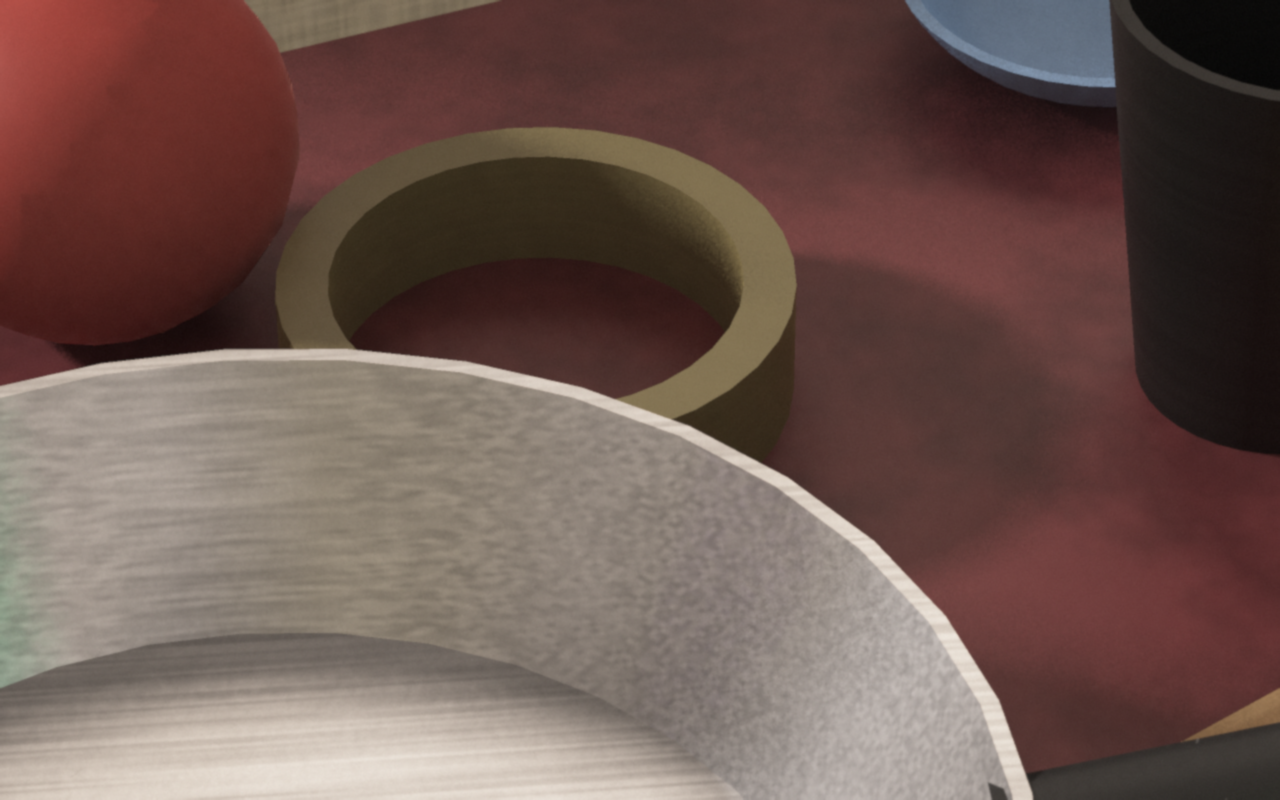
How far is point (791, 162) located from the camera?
85.9cm

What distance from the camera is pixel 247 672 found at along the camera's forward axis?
0.738 m

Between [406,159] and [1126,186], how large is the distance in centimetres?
13.9

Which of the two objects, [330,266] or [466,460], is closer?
[466,460]

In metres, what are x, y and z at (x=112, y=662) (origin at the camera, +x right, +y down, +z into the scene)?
(-0.090, 0.045, 0.740)

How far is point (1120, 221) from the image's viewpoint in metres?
0.844

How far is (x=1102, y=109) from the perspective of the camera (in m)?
0.873

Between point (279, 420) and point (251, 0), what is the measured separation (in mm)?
385

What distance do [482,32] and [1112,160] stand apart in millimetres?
134

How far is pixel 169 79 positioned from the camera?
2.535ft

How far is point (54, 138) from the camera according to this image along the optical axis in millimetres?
766

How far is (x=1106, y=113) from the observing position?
872mm

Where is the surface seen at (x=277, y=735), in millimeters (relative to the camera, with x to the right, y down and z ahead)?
(-61, 56, 725)

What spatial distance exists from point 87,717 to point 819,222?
7.61 inches

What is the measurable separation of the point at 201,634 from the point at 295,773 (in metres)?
0.038

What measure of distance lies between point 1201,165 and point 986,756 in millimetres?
132

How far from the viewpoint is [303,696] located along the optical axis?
733mm

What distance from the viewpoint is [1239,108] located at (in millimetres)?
732

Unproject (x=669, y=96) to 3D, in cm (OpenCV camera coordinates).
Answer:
(0.6, -6.1, 87.7)

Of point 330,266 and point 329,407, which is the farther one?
point 330,266

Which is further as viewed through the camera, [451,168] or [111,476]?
[451,168]
